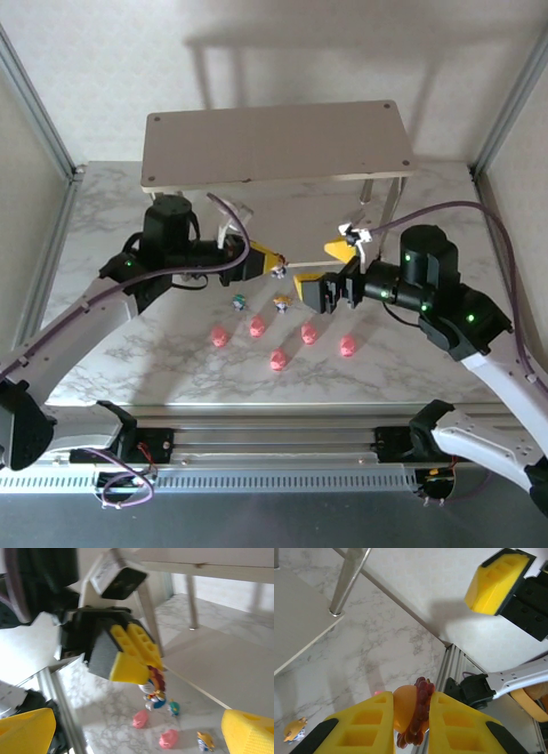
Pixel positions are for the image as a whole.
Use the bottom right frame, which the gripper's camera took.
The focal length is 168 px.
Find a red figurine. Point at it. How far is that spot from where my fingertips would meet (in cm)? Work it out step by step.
Where the fingertips would meet: at (412, 702), depth ~ 9.5 cm
Red figurine: at (410, 715), depth ~ 8.1 cm
Forward = object depth - fingertip depth = 8.1 - 9.5 = -1.4 cm
Right of the fingertips ~ -0.1 cm
Down from the fingertips ~ 0.2 cm
Straight-line distance = sqrt(forward**2 + right**2 + down**2) = sqrt((-1.4)**2 + (-0.1)**2 + 0.2**2) = 1.4 cm
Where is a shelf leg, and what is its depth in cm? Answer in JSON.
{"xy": [347, 582], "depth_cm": 33.3}
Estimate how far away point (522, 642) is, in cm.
67.2
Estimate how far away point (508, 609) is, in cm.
18.4
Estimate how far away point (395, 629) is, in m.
0.59
